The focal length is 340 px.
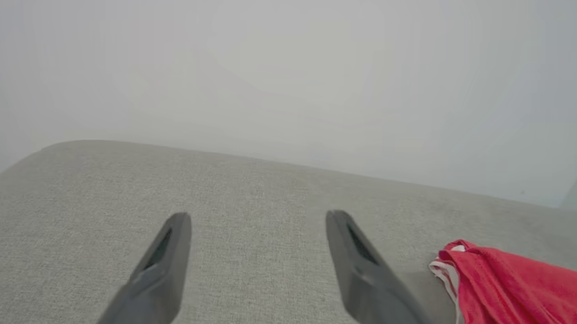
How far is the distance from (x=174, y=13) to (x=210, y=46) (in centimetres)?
8.0

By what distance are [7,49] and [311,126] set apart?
578 mm

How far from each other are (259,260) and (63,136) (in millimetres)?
560

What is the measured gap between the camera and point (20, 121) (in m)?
0.627

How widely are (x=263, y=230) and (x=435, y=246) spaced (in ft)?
0.598

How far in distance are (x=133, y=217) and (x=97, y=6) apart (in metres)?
0.427

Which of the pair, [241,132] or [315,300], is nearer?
[315,300]

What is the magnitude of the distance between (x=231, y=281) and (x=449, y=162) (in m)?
0.610

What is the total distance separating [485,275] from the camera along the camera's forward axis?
0.263m

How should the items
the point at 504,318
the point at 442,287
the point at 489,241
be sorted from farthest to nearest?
the point at 489,241 → the point at 442,287 → the point at 504,318

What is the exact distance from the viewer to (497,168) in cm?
75.5

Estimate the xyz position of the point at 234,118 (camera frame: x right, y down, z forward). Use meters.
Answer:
(-0.105, -0.085, 0.654)

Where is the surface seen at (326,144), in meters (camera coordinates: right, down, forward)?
(0.075, -0.035, 0.694)

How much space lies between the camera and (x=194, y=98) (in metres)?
0.632

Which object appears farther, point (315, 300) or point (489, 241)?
point (489, 241)

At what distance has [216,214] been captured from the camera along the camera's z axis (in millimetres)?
353

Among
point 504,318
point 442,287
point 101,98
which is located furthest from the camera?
point 101,98

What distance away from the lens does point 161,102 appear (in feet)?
2.064

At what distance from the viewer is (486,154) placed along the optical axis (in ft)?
2.423

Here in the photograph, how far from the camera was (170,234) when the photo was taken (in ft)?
0.290

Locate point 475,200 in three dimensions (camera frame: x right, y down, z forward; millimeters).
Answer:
(265, 56, 502)

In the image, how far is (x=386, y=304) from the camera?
0.230ft
